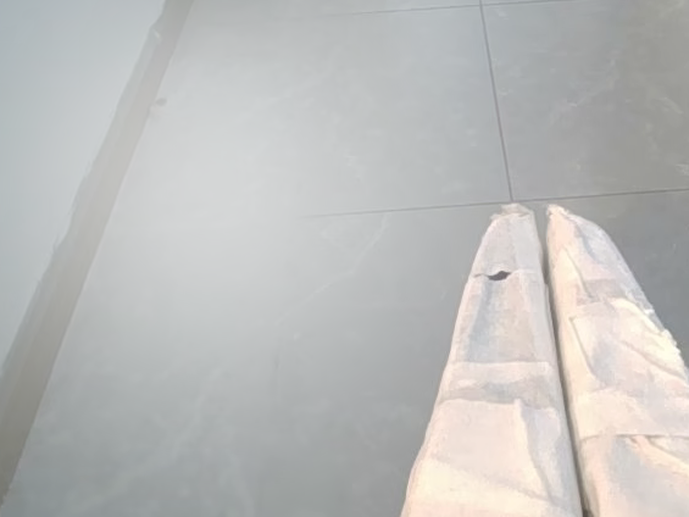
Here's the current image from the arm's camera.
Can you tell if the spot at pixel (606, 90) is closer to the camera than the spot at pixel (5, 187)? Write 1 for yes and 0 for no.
0

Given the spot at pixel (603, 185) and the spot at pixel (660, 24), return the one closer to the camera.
The spot at pixel (603, 185)

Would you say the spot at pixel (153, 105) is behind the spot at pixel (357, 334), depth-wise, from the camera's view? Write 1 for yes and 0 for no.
1

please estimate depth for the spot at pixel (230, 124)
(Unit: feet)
~4.6 feet

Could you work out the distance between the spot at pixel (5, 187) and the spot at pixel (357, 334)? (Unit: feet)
~1.5 feet

